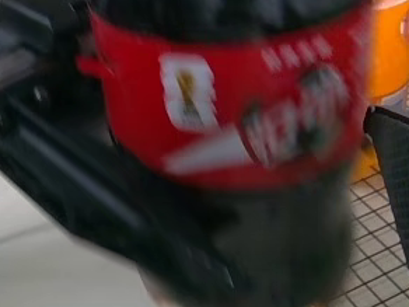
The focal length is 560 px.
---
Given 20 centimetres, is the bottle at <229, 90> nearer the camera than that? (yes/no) Yes.
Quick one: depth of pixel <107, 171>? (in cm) About 12.4 centimetres.
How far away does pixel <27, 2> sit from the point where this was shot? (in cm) About 14.9 centimetres.
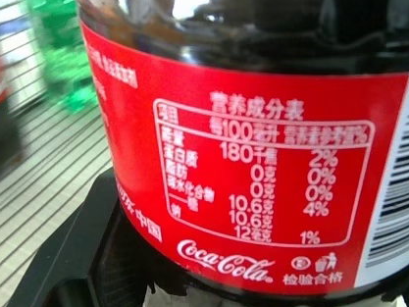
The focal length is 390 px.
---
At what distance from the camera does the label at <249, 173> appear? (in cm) About 5.1 centimetres.
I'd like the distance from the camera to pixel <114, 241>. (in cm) About 6.7 centimetres.
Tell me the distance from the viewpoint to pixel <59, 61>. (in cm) About 34.9 centimetres.
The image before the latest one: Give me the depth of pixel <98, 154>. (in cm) About 12.7 centimetres.
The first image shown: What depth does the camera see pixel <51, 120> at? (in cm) About 14.0 centimetres.
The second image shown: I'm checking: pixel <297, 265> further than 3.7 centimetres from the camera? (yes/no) Yes.
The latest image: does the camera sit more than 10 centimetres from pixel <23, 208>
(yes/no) Yes.
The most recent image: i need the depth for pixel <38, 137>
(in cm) About 36.0 centimetres.
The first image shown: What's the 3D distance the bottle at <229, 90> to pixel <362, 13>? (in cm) About 2.8 centimetres.
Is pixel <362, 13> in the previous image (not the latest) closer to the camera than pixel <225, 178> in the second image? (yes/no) No.
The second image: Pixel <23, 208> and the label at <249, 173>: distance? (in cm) About 28.9 centimetres.
